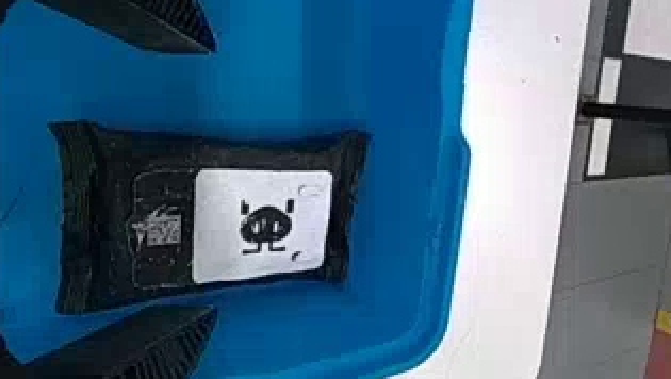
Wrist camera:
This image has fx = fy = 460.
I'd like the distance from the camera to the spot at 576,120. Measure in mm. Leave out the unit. 1485
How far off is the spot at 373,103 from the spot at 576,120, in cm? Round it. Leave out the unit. 148
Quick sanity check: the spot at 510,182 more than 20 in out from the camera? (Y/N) N
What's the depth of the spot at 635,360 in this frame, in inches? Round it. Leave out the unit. 76
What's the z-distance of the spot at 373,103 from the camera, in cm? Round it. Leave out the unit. 25
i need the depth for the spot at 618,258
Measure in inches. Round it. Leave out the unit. 67
